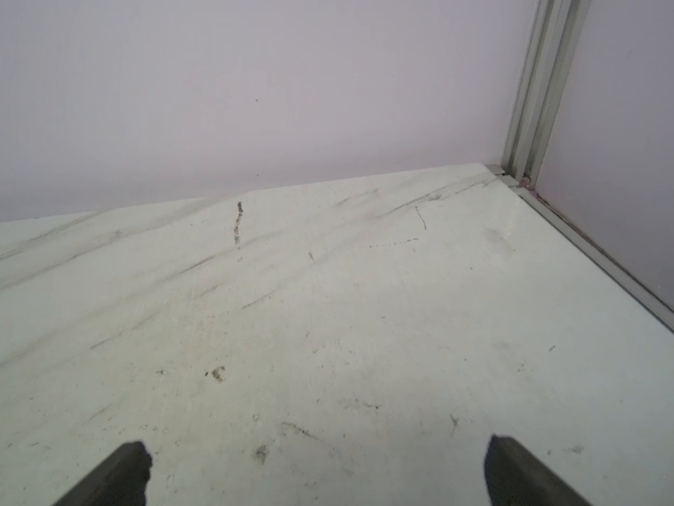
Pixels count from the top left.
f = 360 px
The range offset of pixel (311,480) beyond pixel (519,482) is 9.1 centimeters.
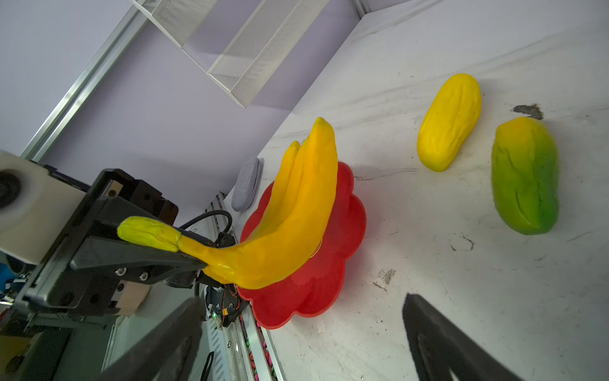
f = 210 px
The range offset of pixel (91,69) beyond pixel (449,265) is 22.4 centimeters.
